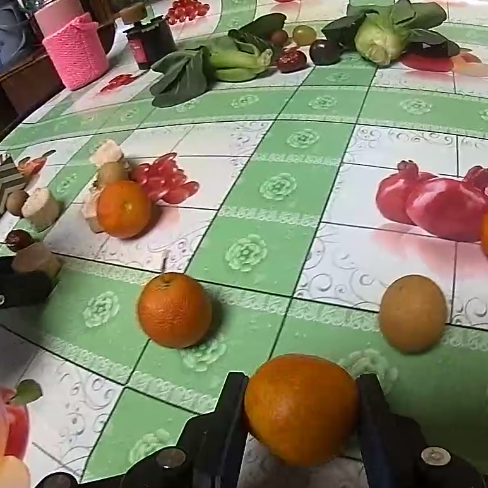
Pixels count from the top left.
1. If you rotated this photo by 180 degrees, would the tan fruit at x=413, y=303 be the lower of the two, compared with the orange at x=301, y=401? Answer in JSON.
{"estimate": "yes"}
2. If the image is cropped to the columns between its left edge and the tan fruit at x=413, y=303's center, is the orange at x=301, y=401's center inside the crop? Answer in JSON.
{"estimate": "yes"}
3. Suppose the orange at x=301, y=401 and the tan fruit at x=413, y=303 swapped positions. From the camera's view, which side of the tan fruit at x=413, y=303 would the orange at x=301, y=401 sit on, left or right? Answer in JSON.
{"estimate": "right"}
